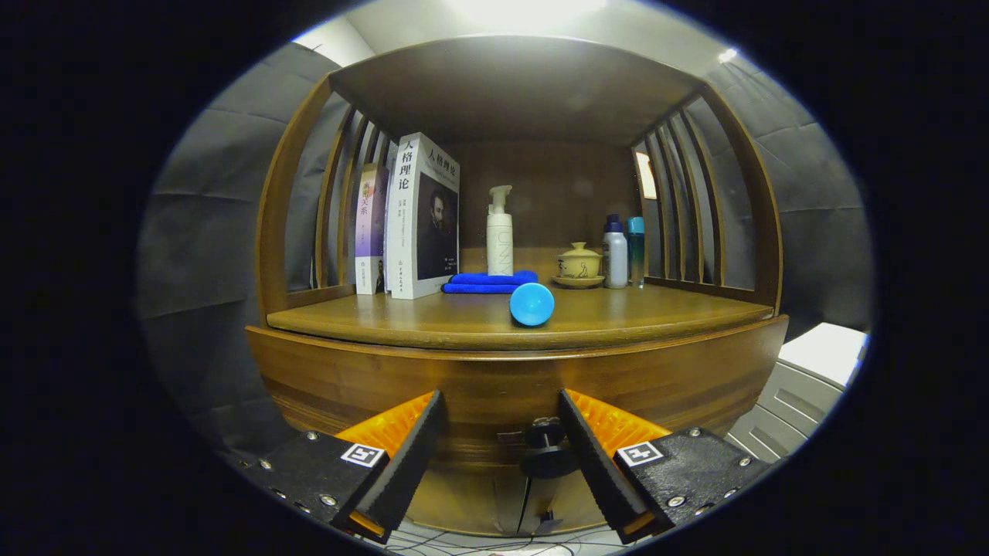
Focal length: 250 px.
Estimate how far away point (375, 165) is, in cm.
33.2
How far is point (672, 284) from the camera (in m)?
0.376
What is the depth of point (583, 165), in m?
0.495
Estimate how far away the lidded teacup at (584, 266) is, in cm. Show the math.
Real size ≈ 7.5 cm
Opposite edges: (558, 260), (601, 271)
Size in pixels = sqrt((601 - 558)^2 + (271 - 260)^2) = 44 px
Distance from the camera = focal length * real size / size in pixels = 250 * 7.5 / 44 = 42.6 cm
